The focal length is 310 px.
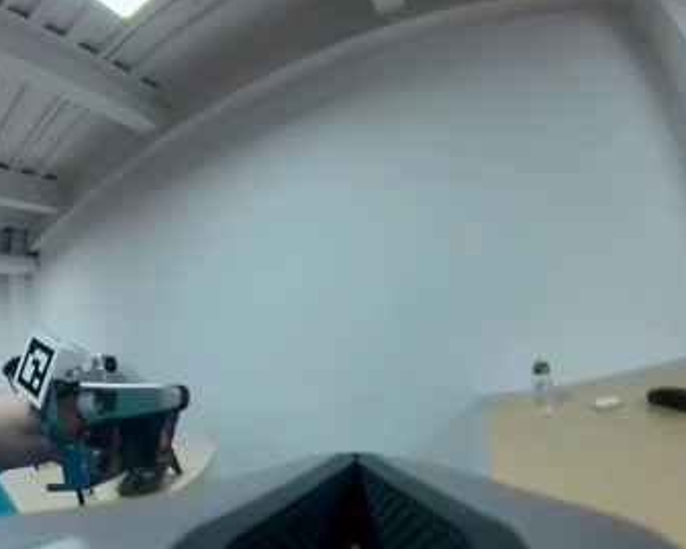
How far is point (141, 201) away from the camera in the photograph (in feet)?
6.570

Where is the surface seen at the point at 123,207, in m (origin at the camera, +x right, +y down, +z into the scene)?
(-1.666, -0.548, 2.089)

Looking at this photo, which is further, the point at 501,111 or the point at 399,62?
the point at 399,62

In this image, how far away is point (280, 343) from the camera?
1.496m

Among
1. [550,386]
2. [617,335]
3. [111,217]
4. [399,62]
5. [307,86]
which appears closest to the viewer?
[550,386]

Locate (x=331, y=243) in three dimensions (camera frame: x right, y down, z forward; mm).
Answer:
(-52, -143, 1436)

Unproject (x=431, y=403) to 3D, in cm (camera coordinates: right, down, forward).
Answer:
(38.2, 54.7, 121.1)

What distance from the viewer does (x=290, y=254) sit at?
59.48 inches

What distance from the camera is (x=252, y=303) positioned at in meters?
1.574

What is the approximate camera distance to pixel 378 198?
137.4 cm

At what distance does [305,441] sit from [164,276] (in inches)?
53.22

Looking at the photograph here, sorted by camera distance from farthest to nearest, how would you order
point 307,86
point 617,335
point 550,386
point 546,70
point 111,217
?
point 111,217 > point 307,86 > point 546,70 > point 617,335 > point 550,386

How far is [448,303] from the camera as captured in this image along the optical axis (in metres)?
1.226

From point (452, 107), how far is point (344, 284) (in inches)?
37.41

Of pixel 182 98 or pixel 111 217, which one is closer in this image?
pixel 182 98

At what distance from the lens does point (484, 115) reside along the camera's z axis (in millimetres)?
1228

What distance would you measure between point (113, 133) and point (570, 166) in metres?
2.897

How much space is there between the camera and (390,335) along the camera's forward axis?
1301mm

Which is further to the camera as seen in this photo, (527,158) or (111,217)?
(111,217)

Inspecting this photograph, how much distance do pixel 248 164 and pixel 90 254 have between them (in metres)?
1.782

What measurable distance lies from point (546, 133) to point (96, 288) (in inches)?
123.97

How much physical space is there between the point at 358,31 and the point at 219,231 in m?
1.274

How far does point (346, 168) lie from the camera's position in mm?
1444
